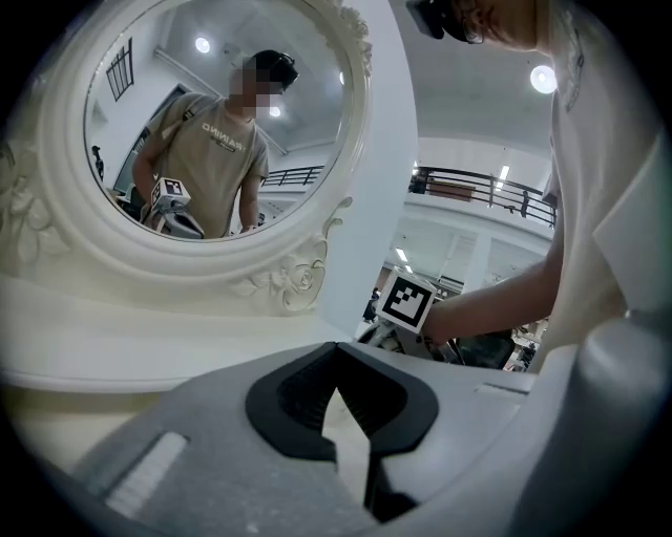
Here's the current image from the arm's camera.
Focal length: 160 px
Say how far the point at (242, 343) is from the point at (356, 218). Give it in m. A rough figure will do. 0.45 meters
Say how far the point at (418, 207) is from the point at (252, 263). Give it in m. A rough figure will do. 3.27 meters
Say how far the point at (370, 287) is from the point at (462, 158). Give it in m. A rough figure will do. 4.44 meters
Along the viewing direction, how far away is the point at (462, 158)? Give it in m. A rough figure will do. 2.82 meters
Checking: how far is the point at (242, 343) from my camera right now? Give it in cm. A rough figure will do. 18 centimeters
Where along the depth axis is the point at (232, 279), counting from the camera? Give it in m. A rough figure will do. 0.22 meters
